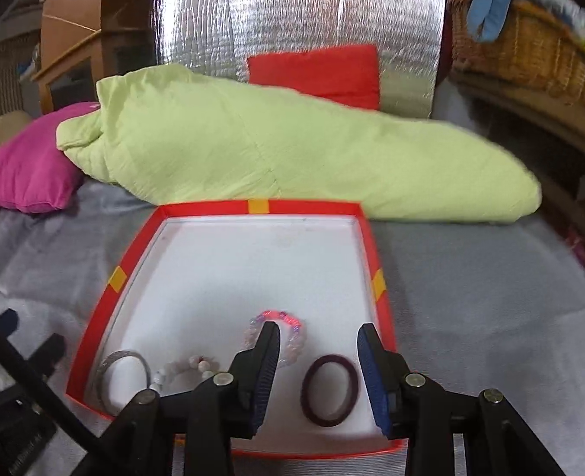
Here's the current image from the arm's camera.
Q1. What's the range from the camera to pixel (356, 407)? (Unit: inches)
A1. 6.1 inches

Q2. Which one is farther, camera-wise: pixel (202, 170) or pixel (482, 62)?
A2. Pixel (482, 62)

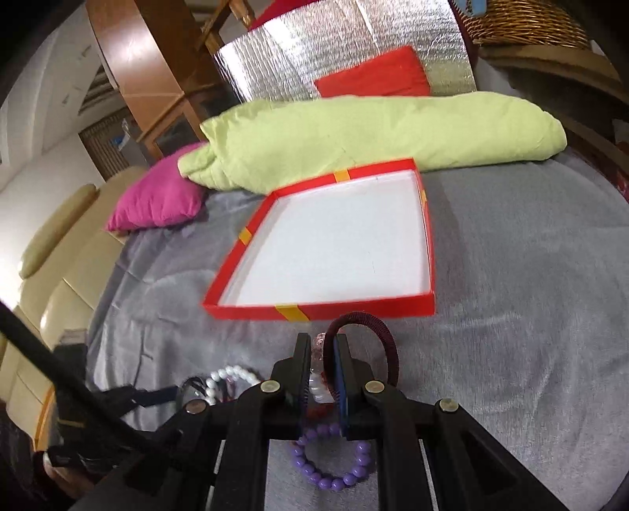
Q3. What's the range from the camera to pixel (487, 241)? (Unit: inches)
A3. 8.3 inches

Q4. Which one is farther, camera-wise: pixel (228, 88) or pixel (513, 348)?
A4. Pixel (228, 88)

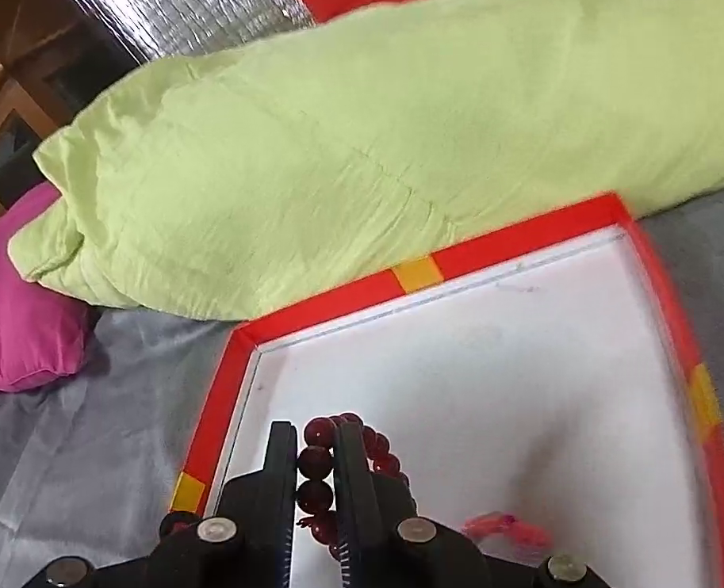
Q5. What's the range from the camera to pixel (285, 543)? (Unit: inches)
A5. 3.1 inches

Q6. Which one is farther, camera-wise: pixel (132, 471) or pixel (663, 255)?
A6. Pixel (132, 471)

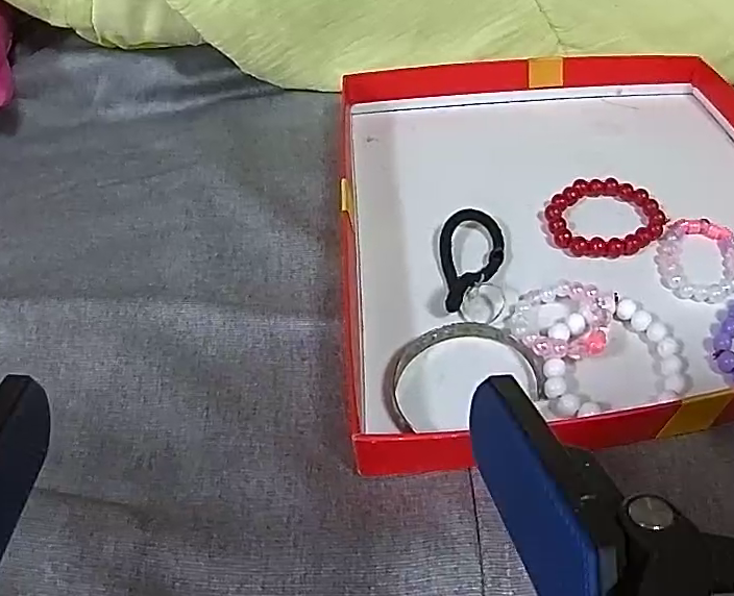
Q7. What's the range from the camera to pixel (619, 462)? (Unit: inches)
A7. 9.3 inches

Q8. Which one is farther, camera-wise: pixel (156, 495) or pixel (265, 41)?
A8. Pixel (265, 41)

